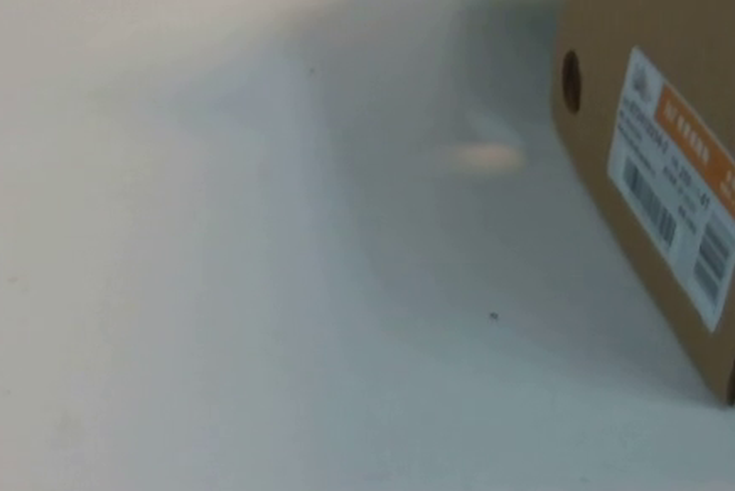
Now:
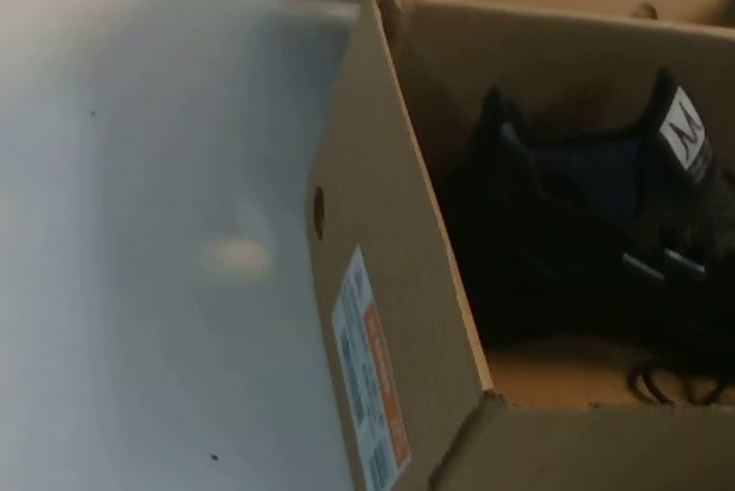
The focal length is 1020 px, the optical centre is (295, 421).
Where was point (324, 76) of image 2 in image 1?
[544, 27]
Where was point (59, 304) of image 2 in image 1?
[297, 206]
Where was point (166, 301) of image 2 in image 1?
[410, 195]
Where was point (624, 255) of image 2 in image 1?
out of view
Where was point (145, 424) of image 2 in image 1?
[406, 291]
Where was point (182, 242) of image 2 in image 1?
[420, 152]
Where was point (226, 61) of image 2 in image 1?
[439, 27]
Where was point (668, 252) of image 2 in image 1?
out of view
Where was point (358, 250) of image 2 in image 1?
[635, 53]
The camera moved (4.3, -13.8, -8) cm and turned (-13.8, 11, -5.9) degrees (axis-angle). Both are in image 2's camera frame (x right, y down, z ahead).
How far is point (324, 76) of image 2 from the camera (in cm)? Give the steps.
Match in image 1: (544, 27)
Lens distortion: small
Corrected for the turn = (544, 27) rotated by (13.8, -11, 5.9) degrees = (418, -249)
Disparity in y = -249 - 76 = -325 px
Pixels from centre = -249 - 421 = -670 px
Depth = (focal length * move down - pixels from centre * move ahead) / disparity = (1020 * (-13.8) - (-670) * (-8)) / (-325) = (-14076 - 5360) / (-325) = -19436 / (-325) = 59.8 cm
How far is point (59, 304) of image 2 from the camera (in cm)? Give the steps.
Match in image 1: (297, 206)
Lens distortion: small
Corrected for the turn = (297, 206) rotated by (13.8, -11, 5.9) degrees = (128, -86)
Disparity in y = -86 - 304 = -390 px
Pixels from centre = -86 - 421 = -507 px
Depth = (focal length * move down - pixels from centre * move ahead) / disparity = (1020 * (-13.8) - (-507) * (-8)) / (-390) = (-14076 - 4056) / (-390) = -18132 / (-390) = 46.5 cm
